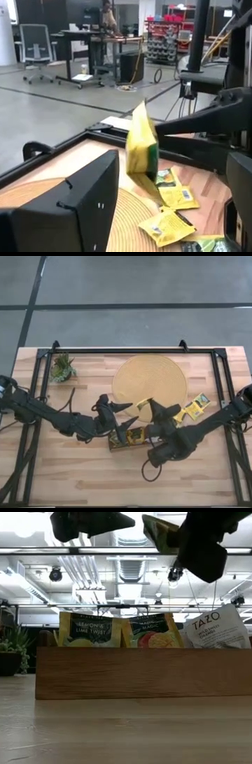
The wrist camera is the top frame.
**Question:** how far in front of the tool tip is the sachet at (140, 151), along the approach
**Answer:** 1.1 cm

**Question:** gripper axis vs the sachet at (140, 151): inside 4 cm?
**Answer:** yes

